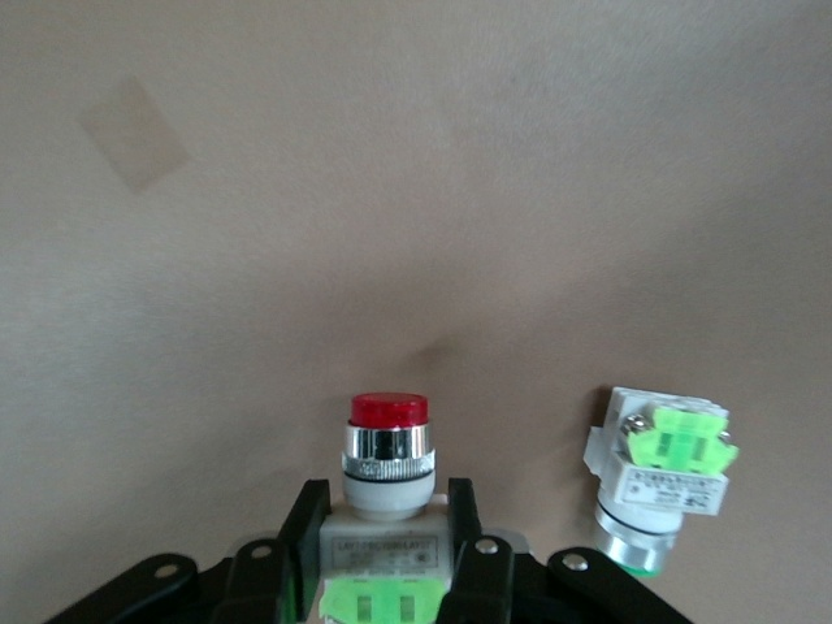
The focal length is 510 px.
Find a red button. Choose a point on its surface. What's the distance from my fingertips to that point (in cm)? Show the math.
Where the fingertips would meet: pixel (388, 508), depth ~ 16.4 cm
Red button: pixel (380, 410), depth ~ 14.9 cm
Ahead = object depth - fingertip depth = 14.9 - 16.4 = -1.5 cm
Right of the fingertips ~ -0.1 cm
Down from the fingertips ~ -3.5 cm
Straight-line distance = sqrt(ahead**2 + right**2 + down**2) = sqrt((-1.5)**2 + (-0.1)**2 + (-3.5)**2) = 3.8 cm
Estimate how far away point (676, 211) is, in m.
0.174
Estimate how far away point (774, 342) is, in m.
0.186
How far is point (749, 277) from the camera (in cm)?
18.0
